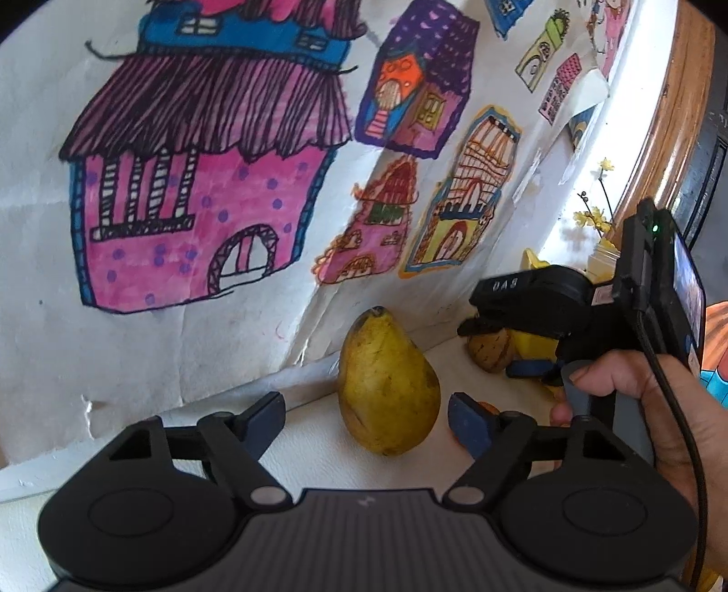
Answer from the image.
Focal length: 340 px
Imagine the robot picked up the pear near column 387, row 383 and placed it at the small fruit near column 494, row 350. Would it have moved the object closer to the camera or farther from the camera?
Farther.

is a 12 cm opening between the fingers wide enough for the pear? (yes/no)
Yes.

